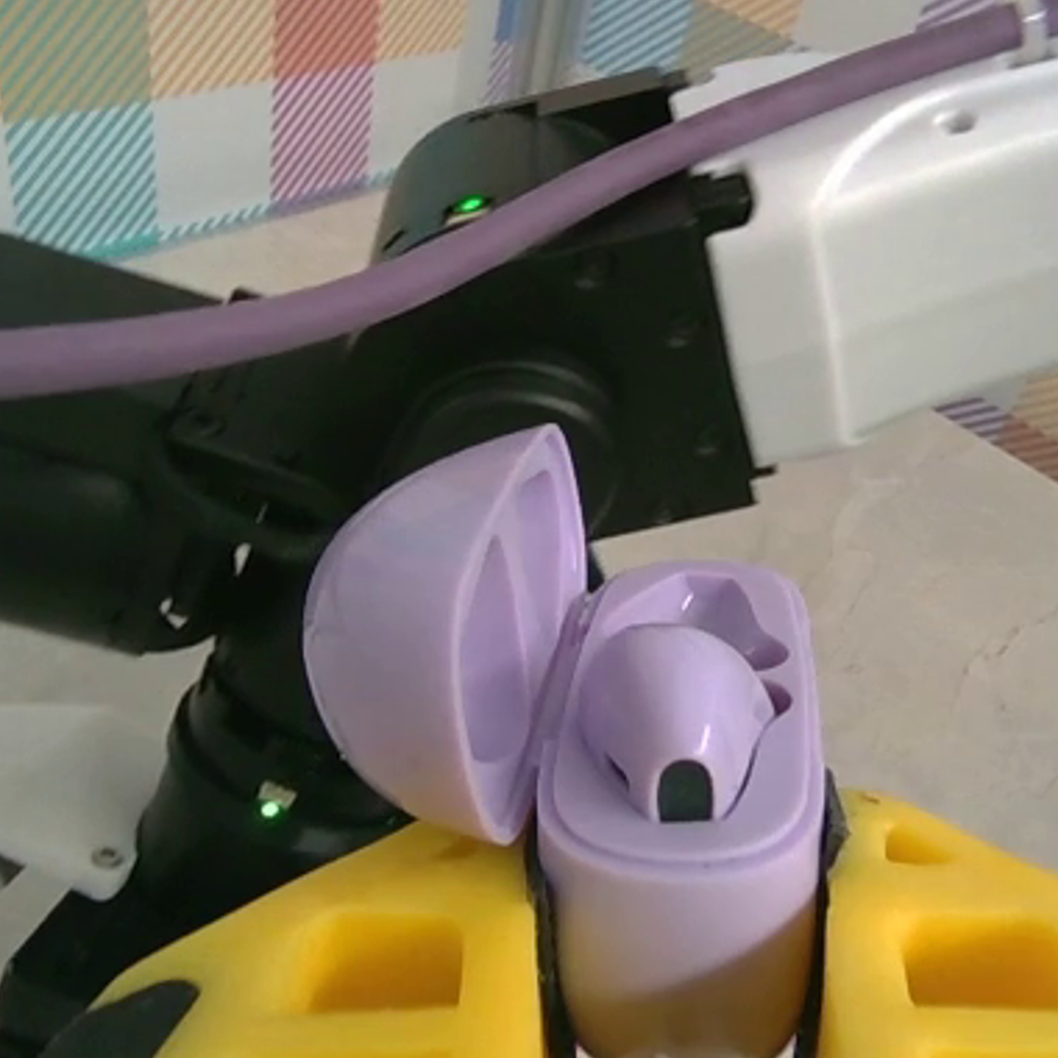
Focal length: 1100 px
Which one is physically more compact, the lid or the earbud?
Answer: the earbud
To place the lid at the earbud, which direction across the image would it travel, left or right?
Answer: right
